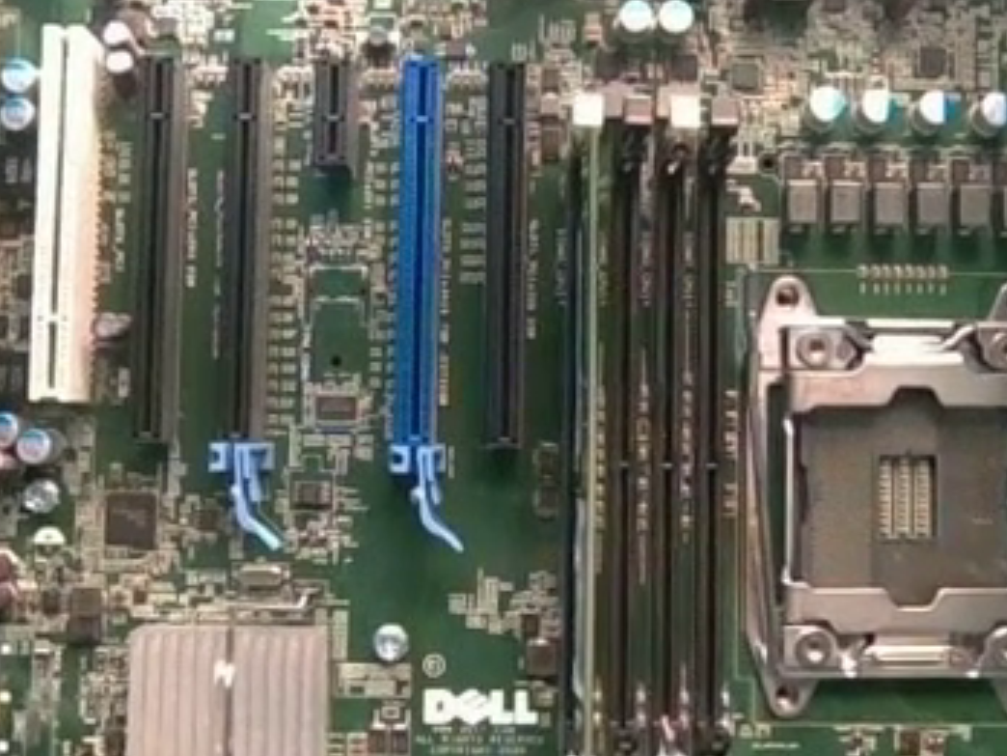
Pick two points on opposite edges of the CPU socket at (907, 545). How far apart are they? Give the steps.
Actual size: about 8.4 cm
Opposite edges: (907, 320), (907, 679)
Apparent size = 679 - 320 = 359 px
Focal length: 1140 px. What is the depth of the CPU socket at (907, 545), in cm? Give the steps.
Distance = focal length * actual size / apparent size = 1140 * 8.4 / 359 = 26.7 cm
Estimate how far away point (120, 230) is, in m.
0.271
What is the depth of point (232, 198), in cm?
26.3
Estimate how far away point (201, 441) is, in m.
0.269
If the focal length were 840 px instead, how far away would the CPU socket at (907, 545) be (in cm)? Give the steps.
Distance = focal length * actual size / apparent size = 840 * 8.4 / 359 = 19.7 cm
